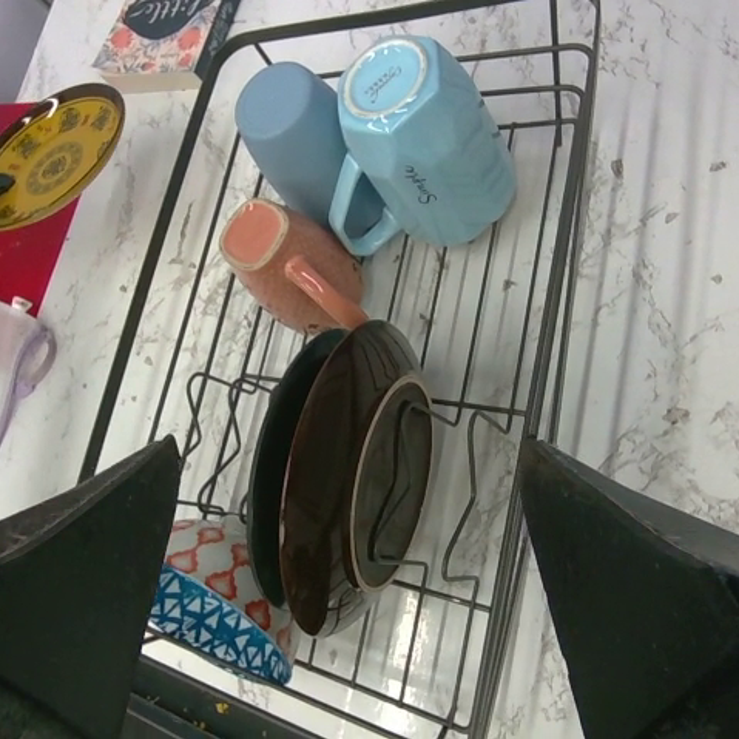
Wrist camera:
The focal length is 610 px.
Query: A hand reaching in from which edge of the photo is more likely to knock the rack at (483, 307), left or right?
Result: right
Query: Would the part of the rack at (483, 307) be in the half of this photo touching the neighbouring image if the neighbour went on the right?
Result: yes
